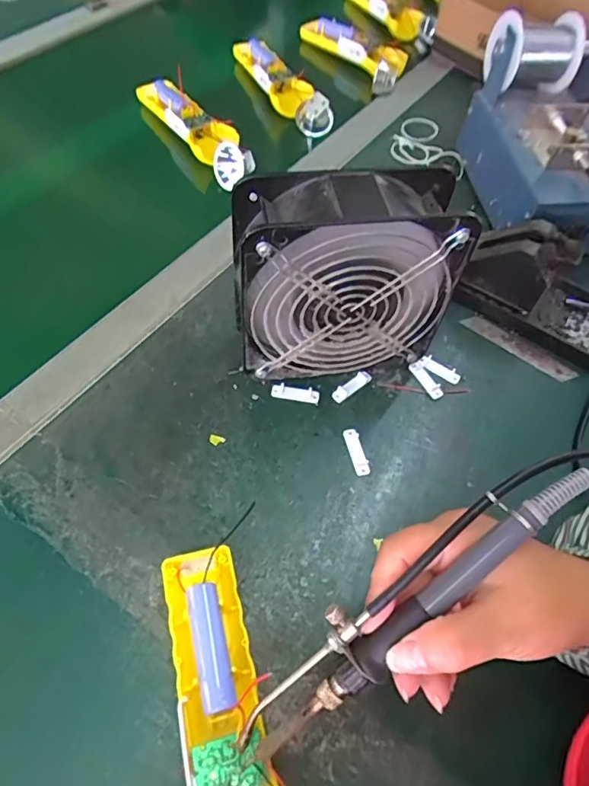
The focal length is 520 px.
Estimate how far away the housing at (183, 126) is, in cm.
58.3
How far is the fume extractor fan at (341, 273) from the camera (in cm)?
37.1
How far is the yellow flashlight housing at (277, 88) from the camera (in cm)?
65.4
